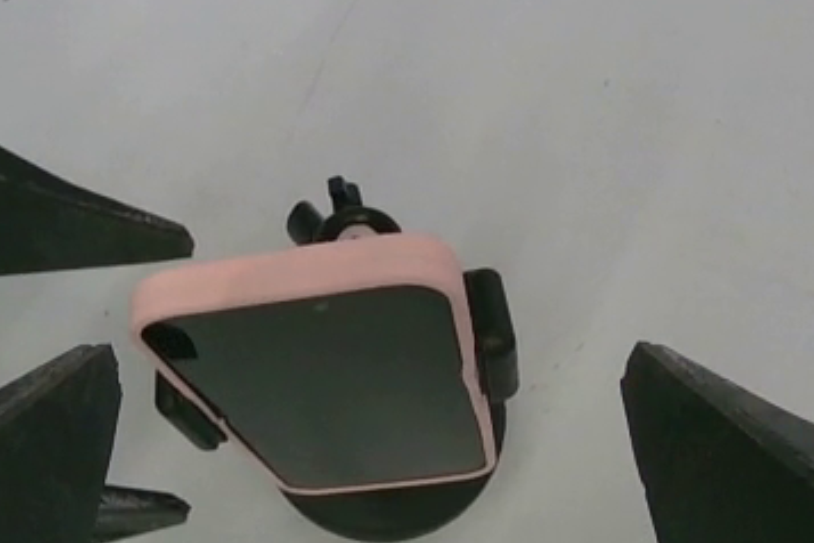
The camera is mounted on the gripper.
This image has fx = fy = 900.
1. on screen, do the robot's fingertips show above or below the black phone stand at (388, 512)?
Above
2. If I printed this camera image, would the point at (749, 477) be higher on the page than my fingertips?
No
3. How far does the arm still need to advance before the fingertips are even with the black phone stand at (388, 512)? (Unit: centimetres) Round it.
Approximately 8 cm
